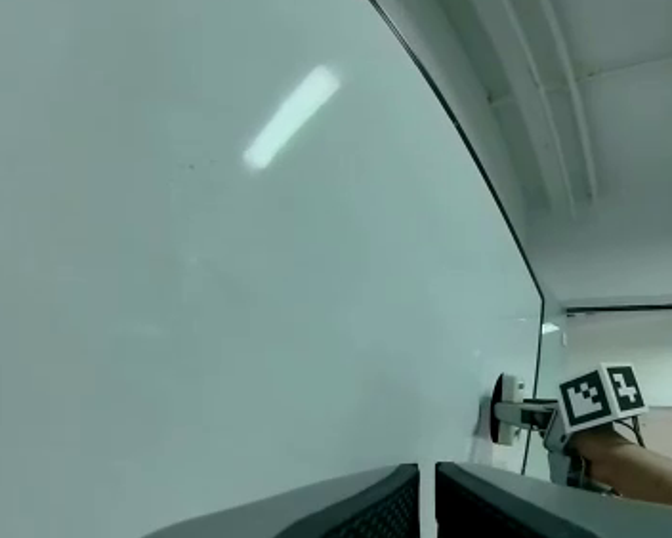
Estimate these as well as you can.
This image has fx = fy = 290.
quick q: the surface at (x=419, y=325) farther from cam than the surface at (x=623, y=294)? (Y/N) N
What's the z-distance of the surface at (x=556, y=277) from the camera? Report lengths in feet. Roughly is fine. 6 feet
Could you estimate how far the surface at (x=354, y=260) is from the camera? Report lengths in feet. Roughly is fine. 1 foot
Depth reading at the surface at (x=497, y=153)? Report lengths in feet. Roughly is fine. 6 feet
